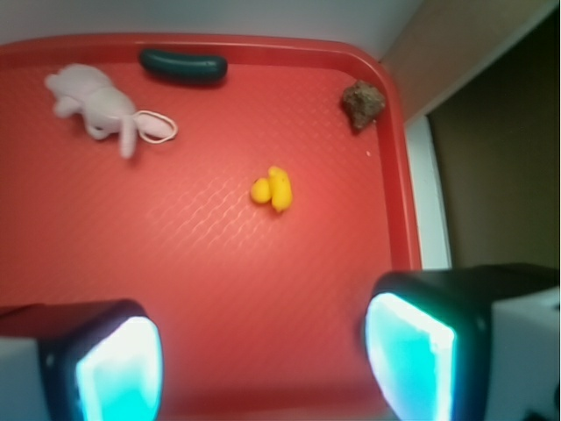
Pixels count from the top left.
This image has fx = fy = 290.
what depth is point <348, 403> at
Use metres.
Its depth is about 0.213 metres.
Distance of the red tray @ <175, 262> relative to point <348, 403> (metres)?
That's roughly 0.170 metres.
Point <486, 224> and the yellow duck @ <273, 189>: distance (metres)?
Around 0.170 metres, point to point.
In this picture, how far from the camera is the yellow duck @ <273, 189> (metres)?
Close to 0.206 metres.
